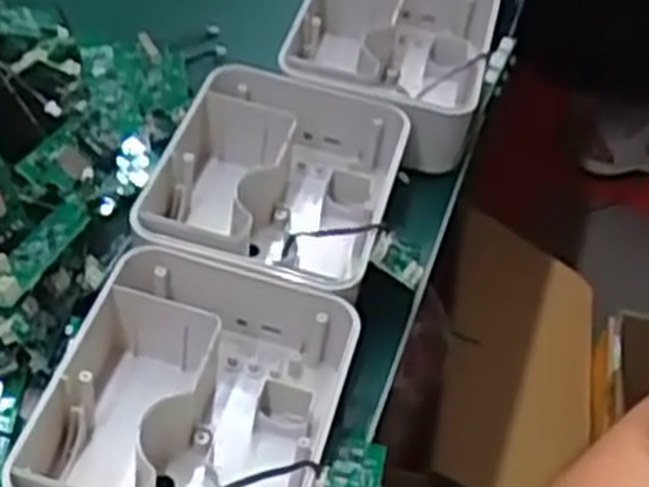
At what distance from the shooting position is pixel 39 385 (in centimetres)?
39.2

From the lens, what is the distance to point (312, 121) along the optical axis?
495mm

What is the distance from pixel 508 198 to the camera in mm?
1255

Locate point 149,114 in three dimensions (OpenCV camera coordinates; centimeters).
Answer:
(-8.8, -6.4, 50.8)

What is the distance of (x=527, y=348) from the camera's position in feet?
3.684

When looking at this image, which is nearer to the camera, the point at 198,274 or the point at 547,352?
the point at 198,274

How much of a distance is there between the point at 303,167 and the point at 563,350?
2.288 ft

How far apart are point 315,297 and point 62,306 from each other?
10.4 centimetres

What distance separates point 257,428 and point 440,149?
0.179 meters

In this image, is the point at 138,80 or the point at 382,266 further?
the point at 138,80

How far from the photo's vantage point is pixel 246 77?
1.593 ft

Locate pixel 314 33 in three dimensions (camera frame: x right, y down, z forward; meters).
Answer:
(-0.006, -0.110, 0.543)

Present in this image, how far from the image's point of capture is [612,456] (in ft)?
1.091

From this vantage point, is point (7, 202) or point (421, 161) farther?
point (421, 161)

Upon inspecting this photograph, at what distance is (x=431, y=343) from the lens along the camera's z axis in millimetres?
898

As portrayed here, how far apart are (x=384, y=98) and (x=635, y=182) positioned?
0.968 metres

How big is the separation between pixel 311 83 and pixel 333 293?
130mm

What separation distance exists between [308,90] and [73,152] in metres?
0.115

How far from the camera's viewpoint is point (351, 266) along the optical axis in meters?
0.465

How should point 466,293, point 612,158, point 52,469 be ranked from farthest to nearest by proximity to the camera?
point 612,158, point 466,293, point 52,469

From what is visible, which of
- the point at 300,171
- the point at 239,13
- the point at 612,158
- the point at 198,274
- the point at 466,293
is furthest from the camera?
the point at 612,158

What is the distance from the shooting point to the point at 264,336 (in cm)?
41.9

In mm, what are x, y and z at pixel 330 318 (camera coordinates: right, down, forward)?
(2, 30, 400)
